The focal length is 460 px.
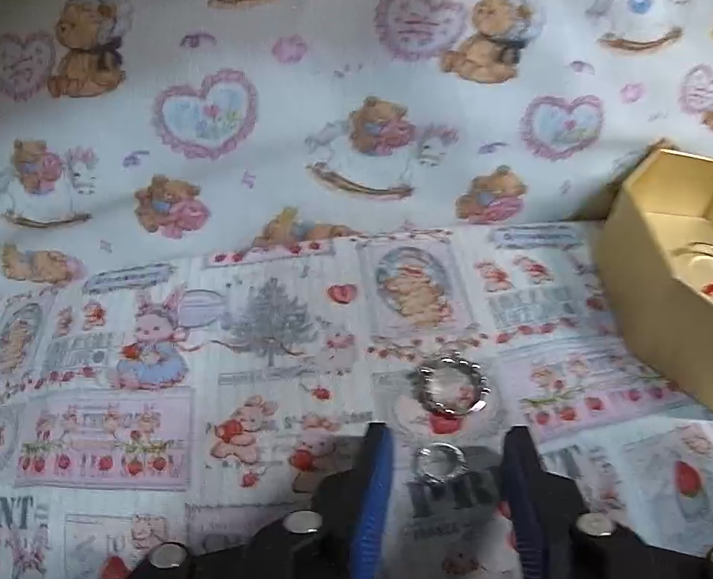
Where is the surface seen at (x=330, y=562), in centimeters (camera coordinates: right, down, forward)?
(-0.7, 4.7, 7.0)

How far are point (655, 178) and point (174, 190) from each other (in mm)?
212

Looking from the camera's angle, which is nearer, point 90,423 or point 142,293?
point 90,423

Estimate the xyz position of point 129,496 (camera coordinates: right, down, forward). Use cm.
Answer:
(-7.1, 5.9, 11.4)

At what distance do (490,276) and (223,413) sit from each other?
0.11 metres

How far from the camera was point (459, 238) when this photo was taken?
0.18 metres

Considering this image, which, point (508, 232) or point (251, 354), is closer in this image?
point (251, 354)

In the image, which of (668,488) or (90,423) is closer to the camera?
(668,488)

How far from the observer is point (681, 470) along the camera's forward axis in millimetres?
109

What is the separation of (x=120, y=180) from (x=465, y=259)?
138 millimetres

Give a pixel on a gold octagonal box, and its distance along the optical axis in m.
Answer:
[711,336], 0.112 m

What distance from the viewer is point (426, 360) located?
147mm

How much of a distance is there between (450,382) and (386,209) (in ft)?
0.25

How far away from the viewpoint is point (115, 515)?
110mm

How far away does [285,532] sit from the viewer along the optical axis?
0.239 feet

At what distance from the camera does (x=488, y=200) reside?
0.603 feet

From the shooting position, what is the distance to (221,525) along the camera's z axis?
0.365 ft

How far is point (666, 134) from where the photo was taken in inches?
6.38
